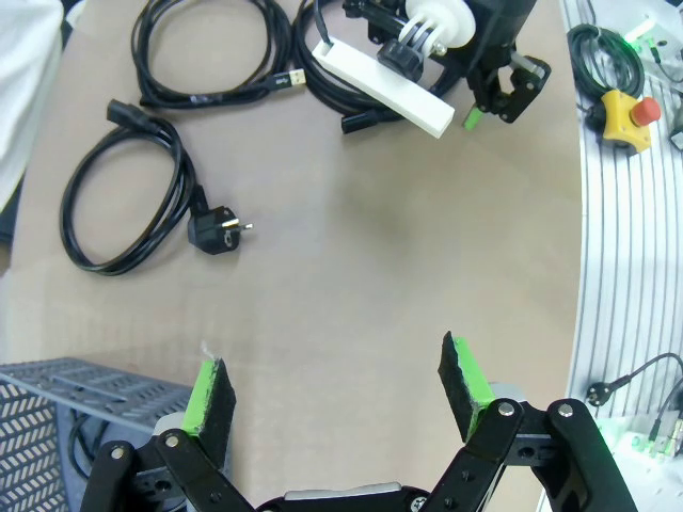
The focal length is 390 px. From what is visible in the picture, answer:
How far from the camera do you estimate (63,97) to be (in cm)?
33.2

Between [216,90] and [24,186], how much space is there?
252mm

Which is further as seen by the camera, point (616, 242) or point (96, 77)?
point (616, 242)

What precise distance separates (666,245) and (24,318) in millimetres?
887

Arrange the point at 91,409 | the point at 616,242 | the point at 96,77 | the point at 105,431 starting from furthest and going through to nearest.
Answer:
the point at 616,242 → the point at 96,77 → the point at 105,431 → the point at 91,409

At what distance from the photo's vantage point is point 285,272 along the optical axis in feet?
1.053

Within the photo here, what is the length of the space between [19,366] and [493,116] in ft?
1.552

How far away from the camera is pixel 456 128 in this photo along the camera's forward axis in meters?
0.331

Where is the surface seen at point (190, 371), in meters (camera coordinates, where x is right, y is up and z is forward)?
(-0.135, -0.097, 0.315)

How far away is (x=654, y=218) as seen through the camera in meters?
0.473

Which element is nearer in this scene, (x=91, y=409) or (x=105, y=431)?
(x=91, y=409)

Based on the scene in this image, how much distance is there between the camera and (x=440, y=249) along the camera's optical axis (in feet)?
1.061

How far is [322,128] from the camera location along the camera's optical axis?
0.330 meters

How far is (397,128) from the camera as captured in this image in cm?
33.0

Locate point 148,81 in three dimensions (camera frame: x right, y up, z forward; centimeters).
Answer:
(-18.6, 17.2, 31.0)

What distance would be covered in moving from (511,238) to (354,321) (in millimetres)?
158

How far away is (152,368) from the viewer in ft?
1.032

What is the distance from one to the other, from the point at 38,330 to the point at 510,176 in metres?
0.500

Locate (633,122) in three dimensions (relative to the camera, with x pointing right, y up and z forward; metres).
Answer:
(0.420, 0.202, 0.423)

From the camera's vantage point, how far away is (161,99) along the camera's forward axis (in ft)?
1.022

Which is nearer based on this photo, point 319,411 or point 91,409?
point 91,409

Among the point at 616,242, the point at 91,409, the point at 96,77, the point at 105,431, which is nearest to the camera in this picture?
the point at 91,409

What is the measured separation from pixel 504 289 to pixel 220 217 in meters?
0.248
